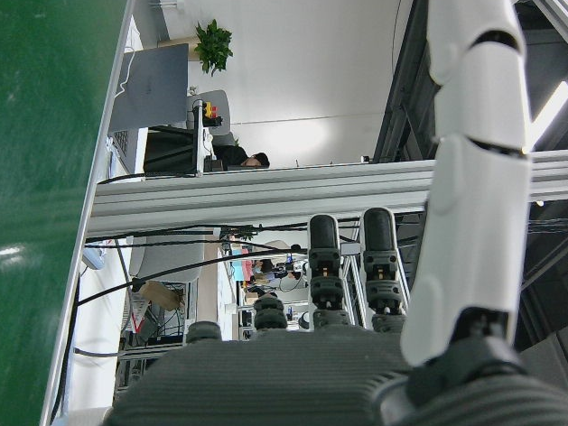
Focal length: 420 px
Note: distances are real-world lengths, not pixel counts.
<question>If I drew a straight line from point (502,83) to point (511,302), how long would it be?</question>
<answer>Point (511,302) lies at a distance from point (502,83) of about 43 millimeters.</answer>
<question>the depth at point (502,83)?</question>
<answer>The distance between the camera and point (502,83) comes out to 84 millimeters.</answer>
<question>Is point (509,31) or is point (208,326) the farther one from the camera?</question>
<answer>When point (509,31) and point (208,326) are compared by camera distance, the farther is point (208,326).</answer>
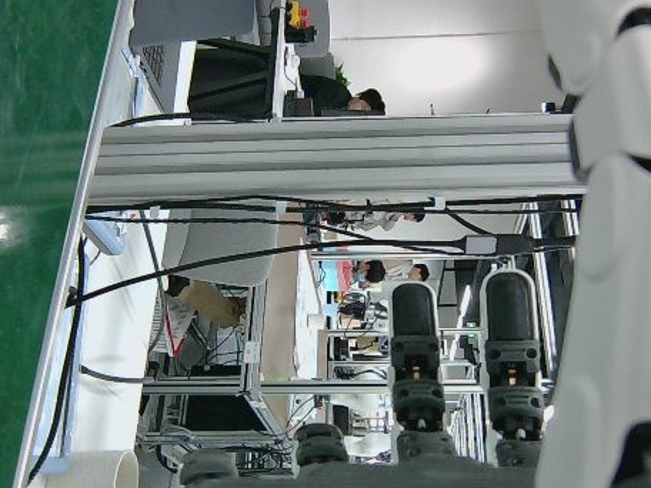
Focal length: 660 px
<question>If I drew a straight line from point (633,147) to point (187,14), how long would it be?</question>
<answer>Point (187,14) lies at a distance from point (633,147) of about 1206 millimeters.</answer>
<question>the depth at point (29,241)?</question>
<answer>The distance between the camera and point (29,241) comes out to 315 millimeters.</answer>
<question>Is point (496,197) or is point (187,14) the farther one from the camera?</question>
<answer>When point (496,197) and point (187,14) are compared by camera distance, the farther is point (187,14).</answer>
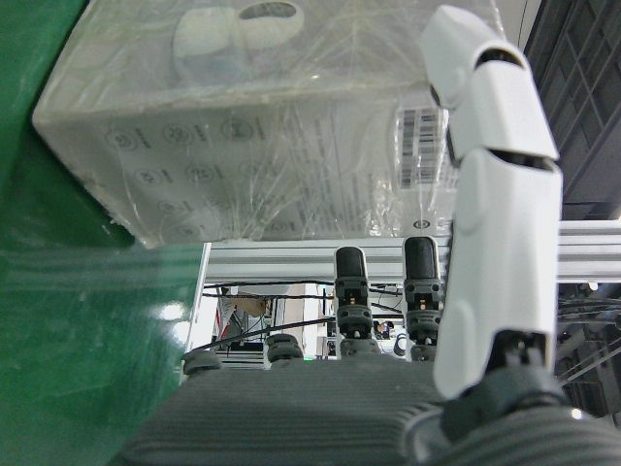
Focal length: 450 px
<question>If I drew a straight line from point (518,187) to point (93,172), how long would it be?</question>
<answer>Point (93,172) lies at a distance from point (518,187) of about 144 millimeters.</answer>
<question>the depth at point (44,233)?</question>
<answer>The distance between the camera and point (44,233) comes out to 147 millimeters.</answer>
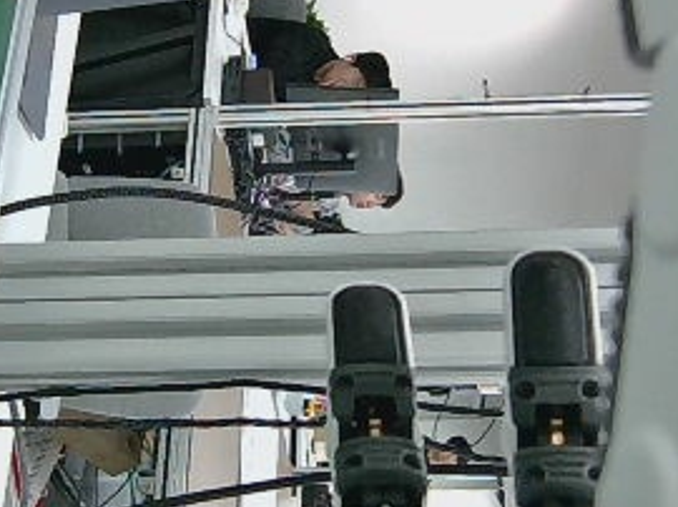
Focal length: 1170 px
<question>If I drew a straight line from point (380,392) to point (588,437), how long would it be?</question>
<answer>Point (588,437) lies at a distance from point (380,392) of about 41 millimeters.</answer>
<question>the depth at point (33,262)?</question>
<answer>The distance between the camera and point (33,262) comes out to 501 millimeters.</answer>
